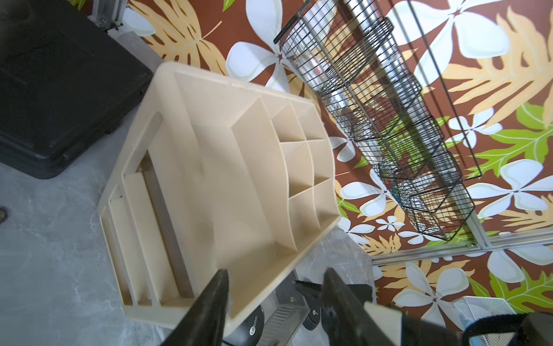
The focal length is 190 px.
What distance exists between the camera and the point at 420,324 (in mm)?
106

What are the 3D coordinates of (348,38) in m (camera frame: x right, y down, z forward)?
(0.145, -0.244, 0.383)

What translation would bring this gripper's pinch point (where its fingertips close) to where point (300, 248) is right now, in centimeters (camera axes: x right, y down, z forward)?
(2.6, 2.4, 10.6)

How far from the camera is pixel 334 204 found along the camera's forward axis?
259 millimetres

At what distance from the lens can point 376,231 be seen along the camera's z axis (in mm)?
788

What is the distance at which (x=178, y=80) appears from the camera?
127 mm

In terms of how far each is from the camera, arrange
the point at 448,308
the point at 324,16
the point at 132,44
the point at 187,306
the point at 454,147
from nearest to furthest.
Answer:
1. the point at 187,306
2. the point at 324,16
3. the point at 132,44
4. the point at 454,147
5. the point at 448,308

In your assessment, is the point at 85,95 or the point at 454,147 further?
the point at 454,147

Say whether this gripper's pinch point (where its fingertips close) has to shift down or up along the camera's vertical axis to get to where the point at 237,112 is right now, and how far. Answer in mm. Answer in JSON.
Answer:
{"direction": "up", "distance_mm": 105}

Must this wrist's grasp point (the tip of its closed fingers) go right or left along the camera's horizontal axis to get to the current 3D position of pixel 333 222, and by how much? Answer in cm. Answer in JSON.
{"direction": "right", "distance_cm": 7.2}

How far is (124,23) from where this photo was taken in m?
0.457

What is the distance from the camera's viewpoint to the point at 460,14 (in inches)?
12.91

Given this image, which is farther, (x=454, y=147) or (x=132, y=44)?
(x=454, y=147)

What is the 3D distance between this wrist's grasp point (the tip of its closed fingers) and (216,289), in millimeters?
30

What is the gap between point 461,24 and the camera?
0.335 meters

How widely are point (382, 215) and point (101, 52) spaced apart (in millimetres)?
853

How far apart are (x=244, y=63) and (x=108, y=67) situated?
263 mm

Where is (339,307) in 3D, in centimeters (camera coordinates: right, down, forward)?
(2.4, 4.8, 7.4)

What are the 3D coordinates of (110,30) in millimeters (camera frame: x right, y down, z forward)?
(-363, -291, 427)

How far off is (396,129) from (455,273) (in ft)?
2.013

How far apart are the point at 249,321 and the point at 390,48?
486 mm

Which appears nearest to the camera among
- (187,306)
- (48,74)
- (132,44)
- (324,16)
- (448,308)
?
(187,306)

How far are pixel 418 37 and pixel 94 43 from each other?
559 mm

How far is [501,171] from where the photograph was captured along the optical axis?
498mm

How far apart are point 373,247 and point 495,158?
0.531 metres

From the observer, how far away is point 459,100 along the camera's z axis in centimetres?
41.1

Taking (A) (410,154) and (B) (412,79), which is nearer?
(B) (412,79)
